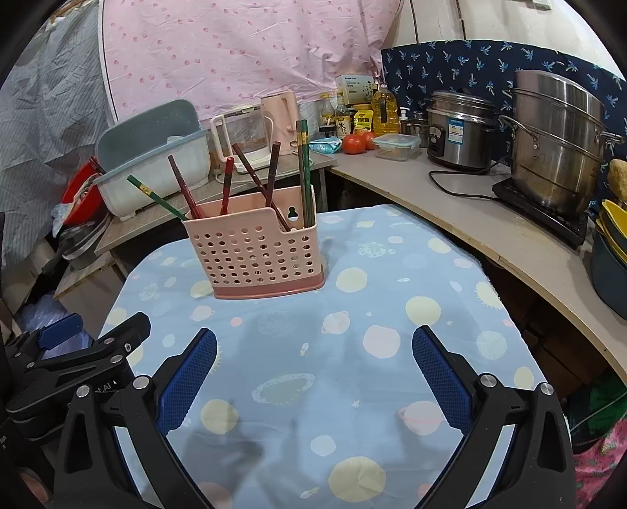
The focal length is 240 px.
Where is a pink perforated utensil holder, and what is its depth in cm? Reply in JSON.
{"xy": [249, 259], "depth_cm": 33.4}
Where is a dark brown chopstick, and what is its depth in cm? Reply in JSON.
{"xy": [236, 147], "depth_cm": 30.9}
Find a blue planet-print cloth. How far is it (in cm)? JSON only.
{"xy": [314, 407], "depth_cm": 23.1}
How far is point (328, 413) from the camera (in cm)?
22.4
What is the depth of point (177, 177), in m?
0.32
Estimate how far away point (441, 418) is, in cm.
19.5
